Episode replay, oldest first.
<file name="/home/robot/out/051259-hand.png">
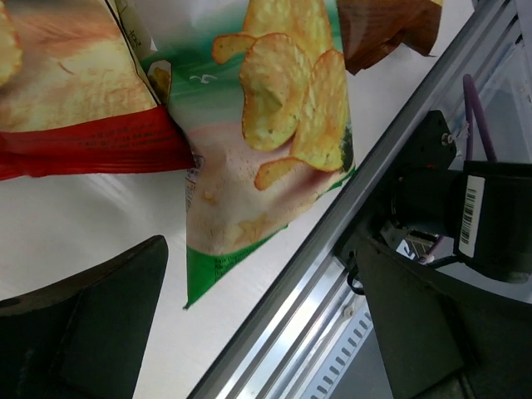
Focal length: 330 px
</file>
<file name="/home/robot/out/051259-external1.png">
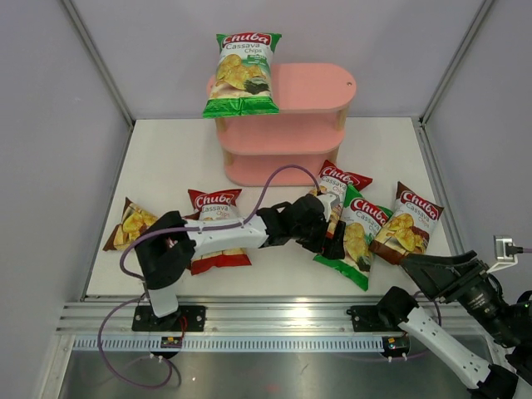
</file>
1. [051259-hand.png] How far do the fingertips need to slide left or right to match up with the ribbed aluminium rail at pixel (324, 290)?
right 6 cm
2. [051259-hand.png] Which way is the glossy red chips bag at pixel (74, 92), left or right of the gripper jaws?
left
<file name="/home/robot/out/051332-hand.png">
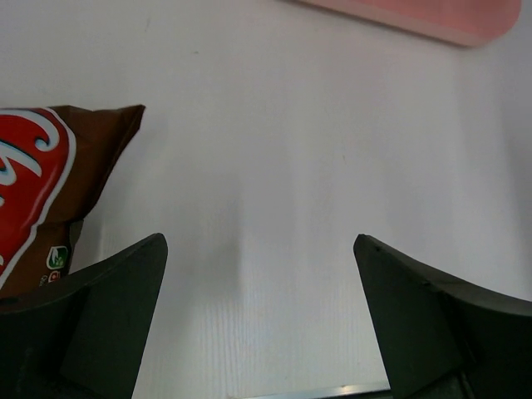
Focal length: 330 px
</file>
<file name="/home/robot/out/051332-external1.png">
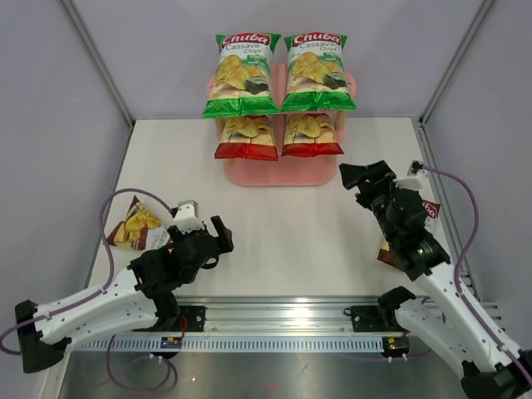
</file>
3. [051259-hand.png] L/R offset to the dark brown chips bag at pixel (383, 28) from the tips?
right 8 cm
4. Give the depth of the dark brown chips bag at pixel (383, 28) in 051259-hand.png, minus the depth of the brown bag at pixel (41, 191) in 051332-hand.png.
4 cm
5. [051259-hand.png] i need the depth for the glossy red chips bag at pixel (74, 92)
13 cm
